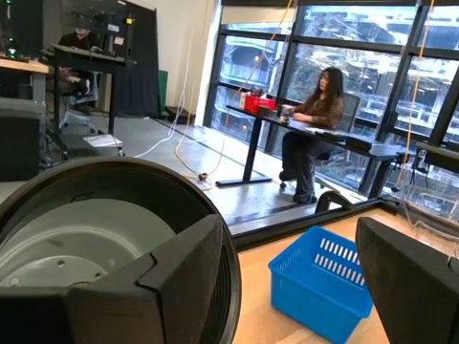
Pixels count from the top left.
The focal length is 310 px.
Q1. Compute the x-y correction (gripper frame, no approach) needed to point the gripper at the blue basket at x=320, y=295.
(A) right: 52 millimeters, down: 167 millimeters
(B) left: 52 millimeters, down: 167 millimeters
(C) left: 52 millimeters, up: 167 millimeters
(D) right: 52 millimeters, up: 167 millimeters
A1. A

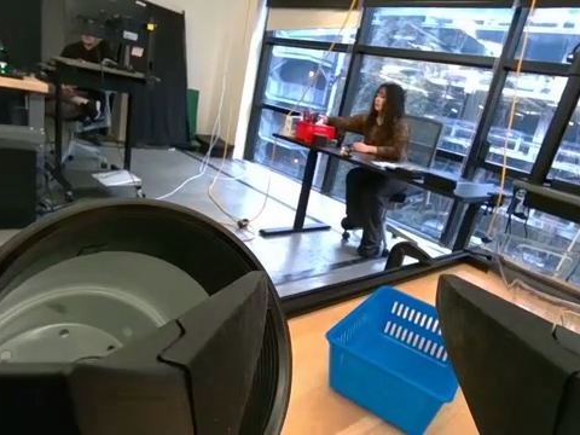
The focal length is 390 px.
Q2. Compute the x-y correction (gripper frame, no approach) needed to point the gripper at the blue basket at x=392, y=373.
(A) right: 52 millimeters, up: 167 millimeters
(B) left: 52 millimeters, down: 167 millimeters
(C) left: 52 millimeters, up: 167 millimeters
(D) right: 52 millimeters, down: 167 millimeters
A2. D

